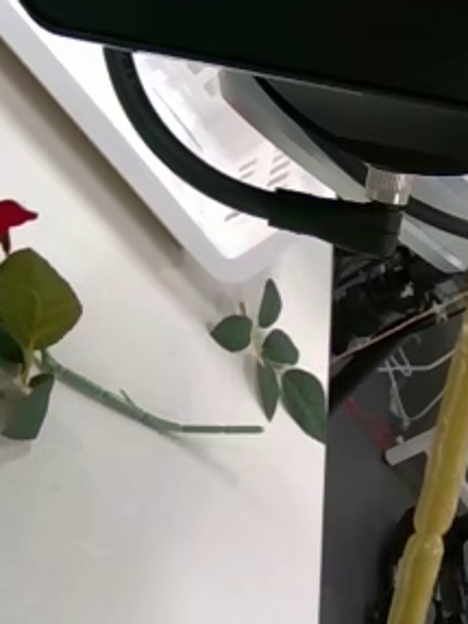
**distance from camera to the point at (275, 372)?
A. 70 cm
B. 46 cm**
A

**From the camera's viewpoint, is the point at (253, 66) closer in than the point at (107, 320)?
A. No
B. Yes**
B

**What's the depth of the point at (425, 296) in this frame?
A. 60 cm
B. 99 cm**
B

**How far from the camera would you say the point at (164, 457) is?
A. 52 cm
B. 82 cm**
A

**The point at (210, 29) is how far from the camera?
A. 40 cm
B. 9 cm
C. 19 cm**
B

